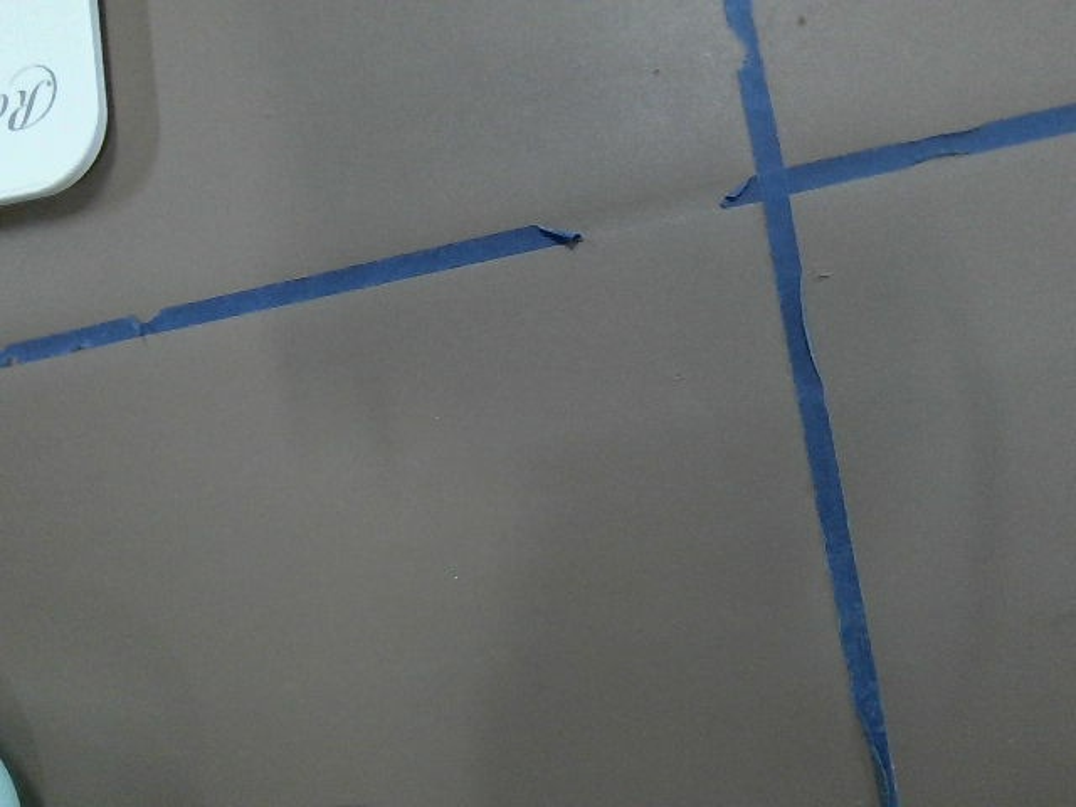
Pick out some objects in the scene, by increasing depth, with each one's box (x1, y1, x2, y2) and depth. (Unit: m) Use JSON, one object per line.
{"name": "blue tape strip", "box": [721, 104, 1076, 208], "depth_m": 0.283}
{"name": "blue tape strip", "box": [725, 0, 898, 807], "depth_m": 0.290}
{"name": "blue tape strip", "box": [0, 225, 582, 367], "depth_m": 0.307}
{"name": "white plastic device", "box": [0, 0, 108, 205], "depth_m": 0.344}

